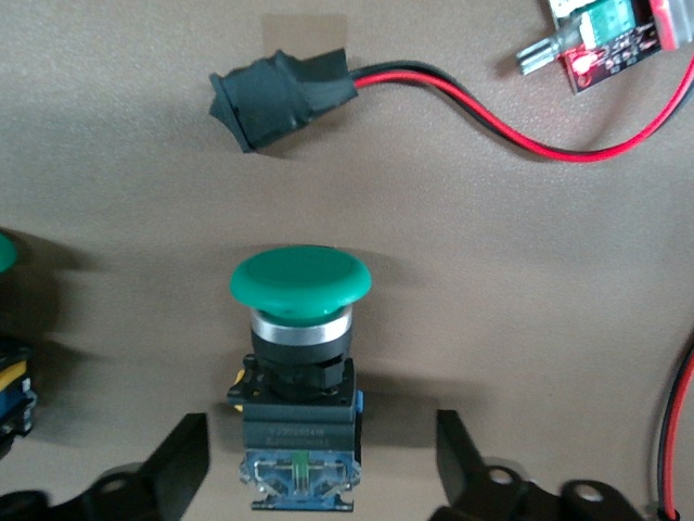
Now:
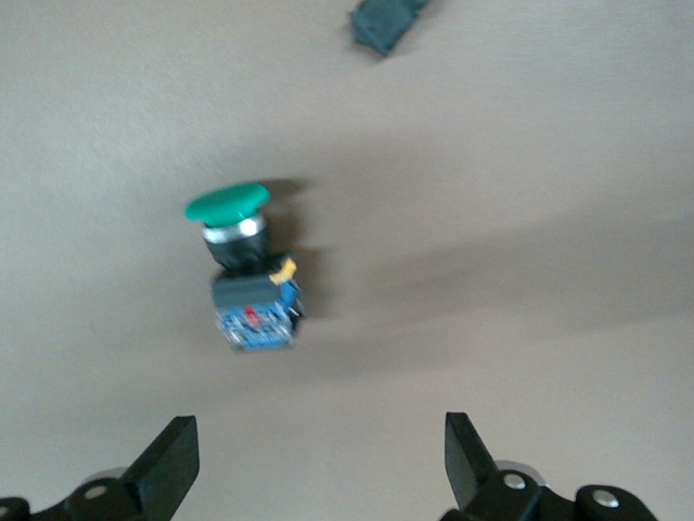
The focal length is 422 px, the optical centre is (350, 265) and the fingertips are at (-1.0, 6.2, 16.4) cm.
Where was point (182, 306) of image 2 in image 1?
out of view
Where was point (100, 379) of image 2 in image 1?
out of view
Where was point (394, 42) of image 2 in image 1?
[262, 141]
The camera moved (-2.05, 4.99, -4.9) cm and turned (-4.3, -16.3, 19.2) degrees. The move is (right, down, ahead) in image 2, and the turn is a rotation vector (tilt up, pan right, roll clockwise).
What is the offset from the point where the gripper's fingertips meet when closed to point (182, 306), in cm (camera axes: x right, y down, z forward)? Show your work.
In image 1: out of view, so can't triangulate
Estimated depth ≈ 24.2 cm
Right of the camera = (x - centre x) · depth / focal length = (182 - 350) · 24.2 / 422 = -9.6 cm
Down from the camera = (y - centre y) · depth / focal length = (306 - 265) · 24.2 / 422 = 2.4 cm
From the fingertips = (right, down, depth) - fingertips = (-9.6, 2.4, 24.2) - (-1.0, 6.2, 16.4) = (-8.6, -3.8, 7.8) cm
Between the fingers? no
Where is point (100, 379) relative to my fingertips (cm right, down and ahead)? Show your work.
In image 1: out of view, so can't triangulate
Estimated depth ≈ 27.3 cm
Right of the camera ≈ -16.4 cm
Down from the camera ≈ 7.5 cm
From the fingertips = (right, down, depth) - fingertips = (-16.4, 7.5, 27.3) - (-1.0, 6.2, 16.4) = (-15.4, 1.3, 10.9) cm
Between the fingers? no
